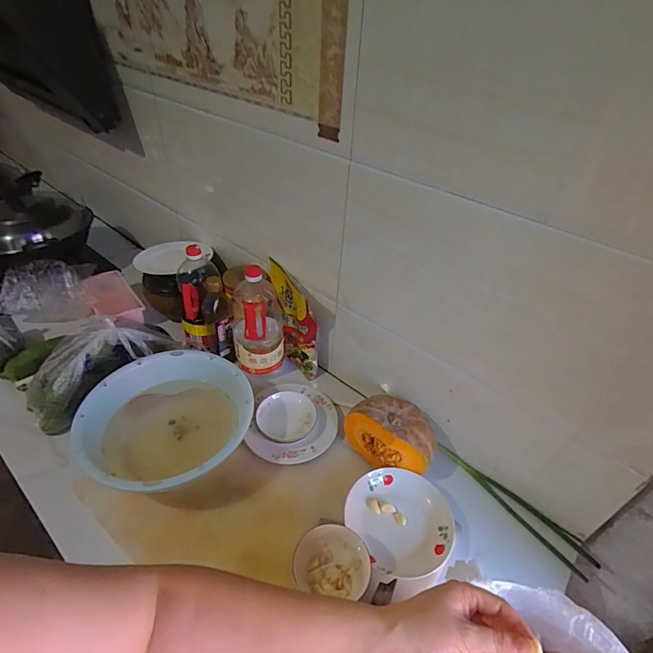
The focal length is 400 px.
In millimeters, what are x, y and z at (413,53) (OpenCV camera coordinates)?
(115, -360, 531)

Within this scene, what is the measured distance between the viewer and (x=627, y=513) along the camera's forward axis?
0.66m

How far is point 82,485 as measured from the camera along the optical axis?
0.72 meters

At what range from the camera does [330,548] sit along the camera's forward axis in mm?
644

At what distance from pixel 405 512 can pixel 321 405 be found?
0.898ft

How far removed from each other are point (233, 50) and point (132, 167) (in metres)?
0.65

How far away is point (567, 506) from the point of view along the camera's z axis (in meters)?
0.71

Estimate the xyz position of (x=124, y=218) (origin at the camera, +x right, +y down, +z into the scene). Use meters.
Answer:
(-0.647, -0.346, 1.287)

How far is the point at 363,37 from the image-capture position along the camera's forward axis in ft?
1.93

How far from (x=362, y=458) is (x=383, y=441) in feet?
0.24

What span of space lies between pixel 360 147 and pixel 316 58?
0.15 meters

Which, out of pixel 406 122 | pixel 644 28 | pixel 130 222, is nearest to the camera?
pixel 644 28

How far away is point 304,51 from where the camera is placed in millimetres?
652

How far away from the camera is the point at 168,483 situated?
636 millimetres

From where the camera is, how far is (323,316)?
35.60 inches

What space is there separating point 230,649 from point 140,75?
1.01 m

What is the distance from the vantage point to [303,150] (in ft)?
2.38

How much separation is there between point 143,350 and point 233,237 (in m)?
0.34

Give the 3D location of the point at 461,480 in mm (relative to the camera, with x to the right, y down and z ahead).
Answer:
(270, 308, 805)

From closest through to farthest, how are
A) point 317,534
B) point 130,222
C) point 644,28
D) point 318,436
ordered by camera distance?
1. point 644,28
2. point 317,534
3. point 318,436
4. point 130,222

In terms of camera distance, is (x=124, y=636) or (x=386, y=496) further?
(x=386, y=496)

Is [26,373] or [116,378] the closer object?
[116,378]

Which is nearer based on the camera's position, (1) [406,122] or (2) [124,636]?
(2) [124,636]
